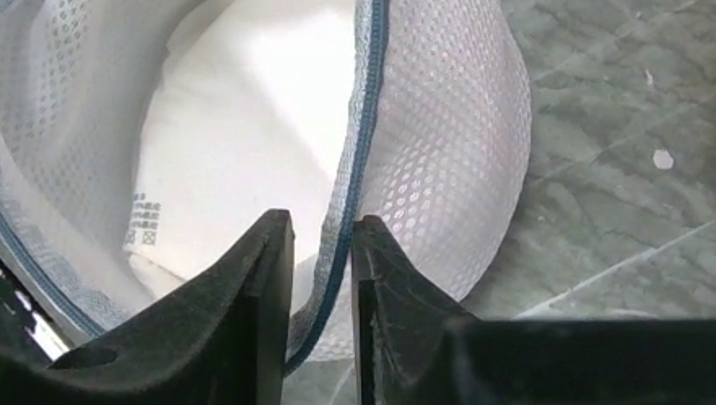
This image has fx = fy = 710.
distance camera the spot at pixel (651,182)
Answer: about 10.1 in
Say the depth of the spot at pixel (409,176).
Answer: about 6.8 in
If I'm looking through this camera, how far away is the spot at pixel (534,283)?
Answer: about 10.6 in
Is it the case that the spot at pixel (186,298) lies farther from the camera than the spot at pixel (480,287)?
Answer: no
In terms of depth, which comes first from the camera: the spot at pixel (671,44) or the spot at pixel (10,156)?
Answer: the spot at pixel (10,156)
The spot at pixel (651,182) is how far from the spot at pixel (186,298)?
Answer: about 8.1 in
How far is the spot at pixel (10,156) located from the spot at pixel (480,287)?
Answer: about 6.7 in
